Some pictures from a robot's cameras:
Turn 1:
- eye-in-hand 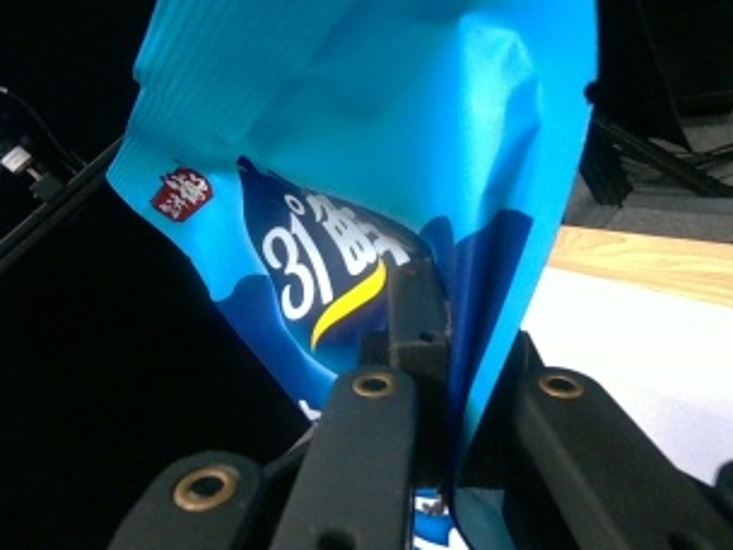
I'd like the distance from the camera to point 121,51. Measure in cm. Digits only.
100.2
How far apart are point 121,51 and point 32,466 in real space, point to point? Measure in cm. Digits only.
79.8
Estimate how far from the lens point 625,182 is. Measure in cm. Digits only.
153.6
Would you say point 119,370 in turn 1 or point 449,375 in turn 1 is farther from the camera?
point 119,370 in turn 1
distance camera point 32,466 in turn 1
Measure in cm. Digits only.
99.6
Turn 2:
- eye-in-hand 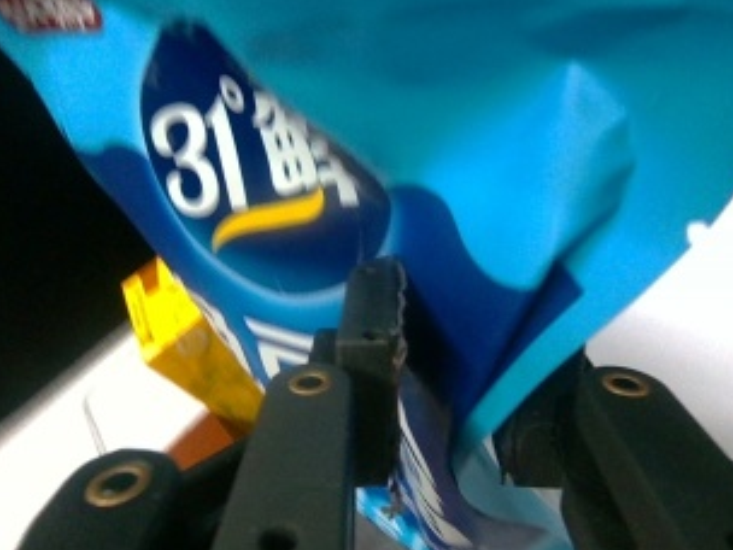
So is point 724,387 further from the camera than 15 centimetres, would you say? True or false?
True
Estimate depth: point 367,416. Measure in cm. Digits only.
7.9
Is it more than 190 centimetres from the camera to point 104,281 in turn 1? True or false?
False
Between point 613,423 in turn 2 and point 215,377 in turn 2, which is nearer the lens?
point 613,423 in turn 2
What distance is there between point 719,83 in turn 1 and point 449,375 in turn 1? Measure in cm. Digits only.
165.6
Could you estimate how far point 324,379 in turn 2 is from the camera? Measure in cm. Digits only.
7.3
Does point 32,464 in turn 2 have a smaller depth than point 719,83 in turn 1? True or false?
True
